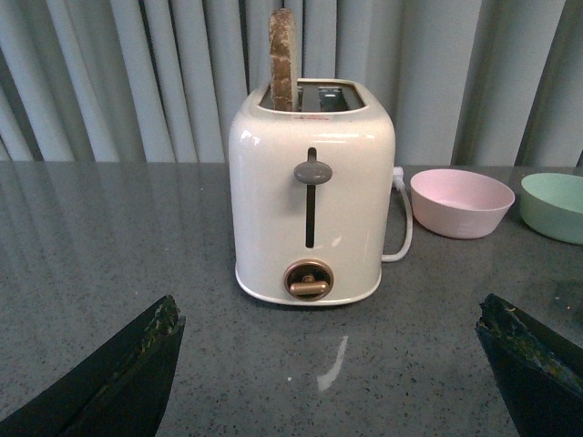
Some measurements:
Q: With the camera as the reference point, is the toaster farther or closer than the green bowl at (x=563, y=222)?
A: closer
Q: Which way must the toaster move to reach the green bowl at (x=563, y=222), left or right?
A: right
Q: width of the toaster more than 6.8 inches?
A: no
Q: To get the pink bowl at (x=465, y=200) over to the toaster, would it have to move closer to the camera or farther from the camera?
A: closer
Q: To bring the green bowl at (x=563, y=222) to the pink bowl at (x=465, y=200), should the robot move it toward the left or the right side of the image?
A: left
